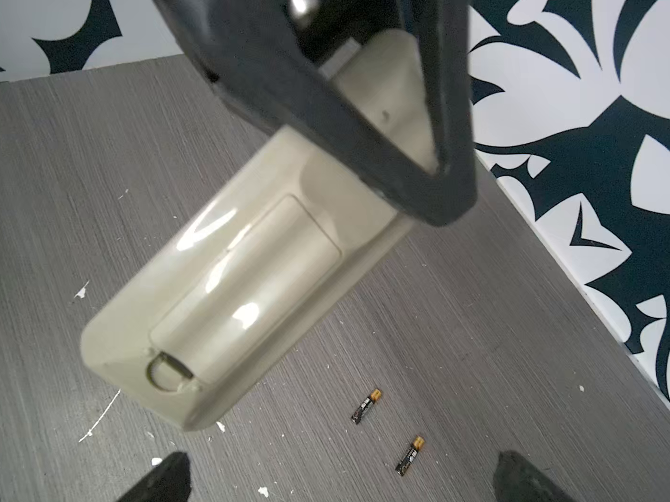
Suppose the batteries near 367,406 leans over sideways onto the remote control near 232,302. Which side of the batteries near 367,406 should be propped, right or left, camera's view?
Left
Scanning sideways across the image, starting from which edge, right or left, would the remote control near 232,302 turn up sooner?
Left
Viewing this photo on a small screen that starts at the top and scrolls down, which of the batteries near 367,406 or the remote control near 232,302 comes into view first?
The remote control
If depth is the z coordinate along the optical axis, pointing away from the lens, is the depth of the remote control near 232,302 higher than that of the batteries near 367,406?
No
